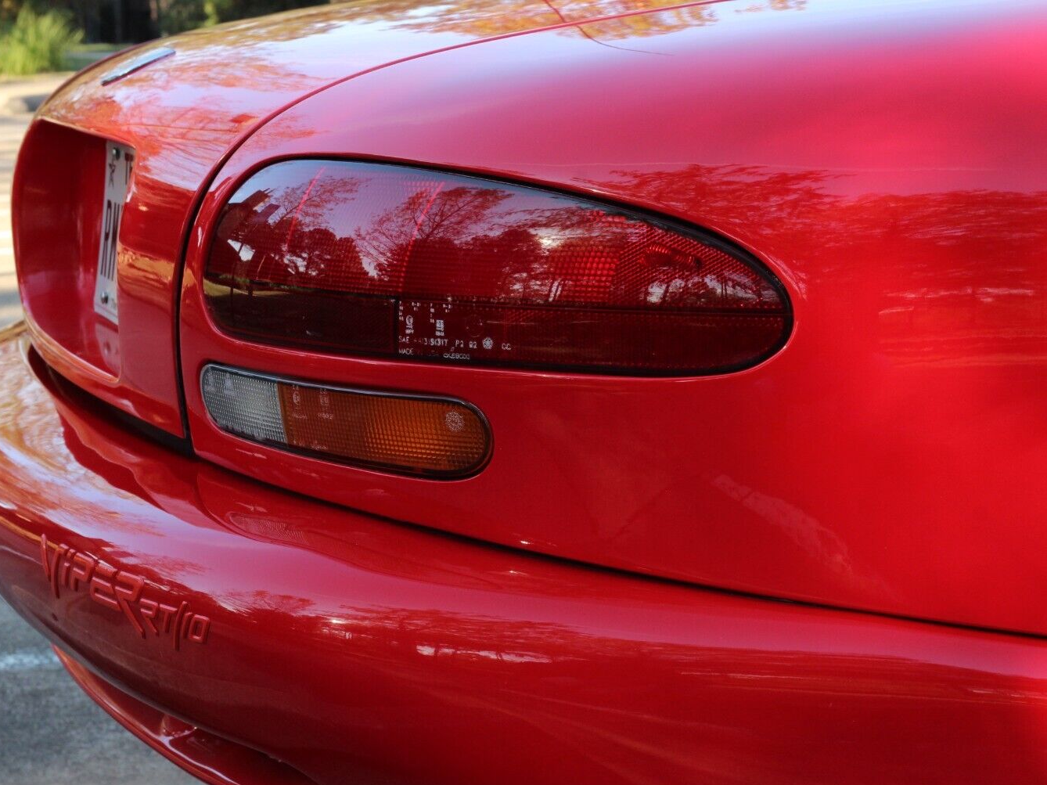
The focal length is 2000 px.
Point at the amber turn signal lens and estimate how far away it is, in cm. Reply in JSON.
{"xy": [350, 423], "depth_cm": 143.5}
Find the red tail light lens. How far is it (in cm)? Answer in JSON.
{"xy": [479, 275], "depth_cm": 136.2}
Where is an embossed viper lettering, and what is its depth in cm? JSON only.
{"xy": [122, 594], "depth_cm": 148.5}
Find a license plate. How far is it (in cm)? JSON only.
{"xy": [112, 225], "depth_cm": 178.3}
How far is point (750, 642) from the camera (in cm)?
129.5
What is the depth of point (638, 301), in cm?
132.9
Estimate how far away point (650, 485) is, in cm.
132.2
